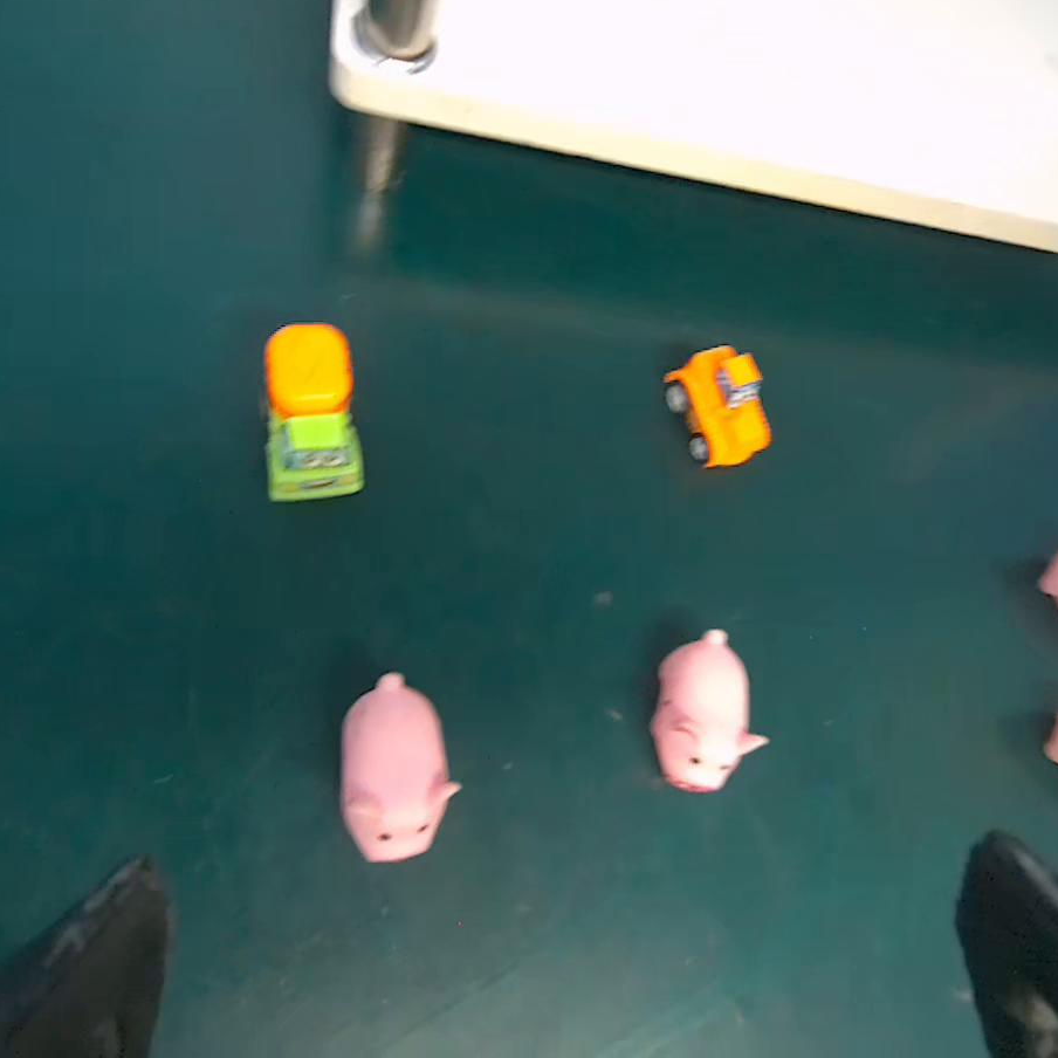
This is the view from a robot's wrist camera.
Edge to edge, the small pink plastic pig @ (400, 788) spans 1.2 inches.
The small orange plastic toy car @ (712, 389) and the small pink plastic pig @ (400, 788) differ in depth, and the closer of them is the small pink plastic pig.
